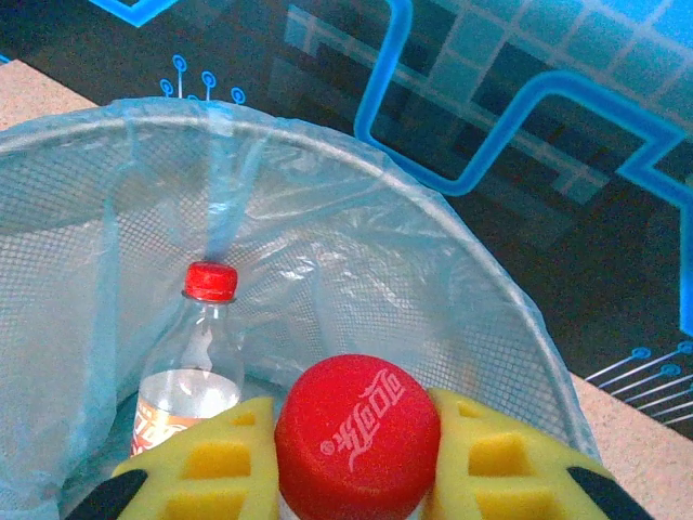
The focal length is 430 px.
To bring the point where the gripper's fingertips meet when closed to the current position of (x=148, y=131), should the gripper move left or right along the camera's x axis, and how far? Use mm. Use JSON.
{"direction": "left", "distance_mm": 87}

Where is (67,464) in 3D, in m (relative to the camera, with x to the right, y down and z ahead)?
(-0.185, 0.132, 0.277)

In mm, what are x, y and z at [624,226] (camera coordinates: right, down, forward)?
(244, -33, 372)

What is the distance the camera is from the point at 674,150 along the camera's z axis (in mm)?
315

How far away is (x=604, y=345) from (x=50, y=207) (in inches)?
20.65

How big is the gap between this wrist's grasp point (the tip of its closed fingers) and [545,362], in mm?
110

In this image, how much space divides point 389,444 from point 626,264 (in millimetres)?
416

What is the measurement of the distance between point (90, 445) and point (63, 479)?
0.076 feet

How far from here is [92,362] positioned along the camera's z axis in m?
0.247

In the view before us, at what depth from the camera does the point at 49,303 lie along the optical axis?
0.200 metres

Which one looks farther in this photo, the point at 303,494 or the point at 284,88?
the point at 284,88

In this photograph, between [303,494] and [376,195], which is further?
[376,195]

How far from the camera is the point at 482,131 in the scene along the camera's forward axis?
367mm

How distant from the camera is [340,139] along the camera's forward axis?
0.667 feet

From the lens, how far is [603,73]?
0.987ft

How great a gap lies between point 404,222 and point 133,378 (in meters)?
0.211

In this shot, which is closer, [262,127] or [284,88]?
[262,127]

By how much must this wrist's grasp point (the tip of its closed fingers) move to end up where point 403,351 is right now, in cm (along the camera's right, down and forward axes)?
(3.0, 1.5, 14.9)

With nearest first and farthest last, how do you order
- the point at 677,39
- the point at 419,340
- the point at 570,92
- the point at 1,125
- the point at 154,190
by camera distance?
the point at 154,190 → the point at 419,340 → the point at 677,39 → the point at 570,92 → the point at 1,125

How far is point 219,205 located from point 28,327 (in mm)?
105

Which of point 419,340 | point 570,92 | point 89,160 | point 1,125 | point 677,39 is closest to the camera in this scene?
point 89,160

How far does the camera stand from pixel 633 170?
1.105 ft

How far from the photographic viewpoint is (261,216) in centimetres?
22.9

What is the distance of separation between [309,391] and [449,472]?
0.028 meters

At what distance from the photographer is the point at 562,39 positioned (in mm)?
297

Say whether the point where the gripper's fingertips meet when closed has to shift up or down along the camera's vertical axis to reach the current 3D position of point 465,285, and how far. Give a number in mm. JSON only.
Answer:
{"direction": "up", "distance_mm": 25}

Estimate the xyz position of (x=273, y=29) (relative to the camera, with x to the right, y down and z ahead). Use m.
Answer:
(-0.068, -0.213, 0.382)
